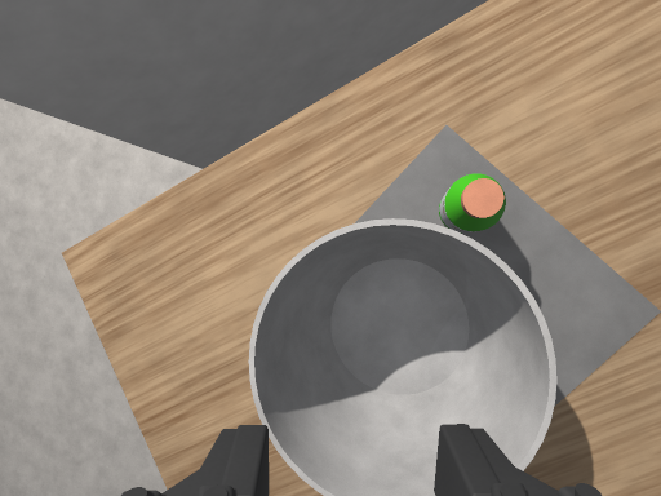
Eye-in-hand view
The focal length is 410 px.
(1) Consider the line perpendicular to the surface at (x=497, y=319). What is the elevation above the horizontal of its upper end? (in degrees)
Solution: 14
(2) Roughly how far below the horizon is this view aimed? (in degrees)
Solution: 79
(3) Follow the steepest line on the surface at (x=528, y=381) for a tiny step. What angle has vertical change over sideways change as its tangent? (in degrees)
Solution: 85
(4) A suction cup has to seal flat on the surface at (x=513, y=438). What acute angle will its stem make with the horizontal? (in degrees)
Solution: 4
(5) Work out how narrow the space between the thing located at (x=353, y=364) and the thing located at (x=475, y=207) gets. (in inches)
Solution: 0.6
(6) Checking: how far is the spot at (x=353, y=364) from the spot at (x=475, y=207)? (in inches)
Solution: 9.0
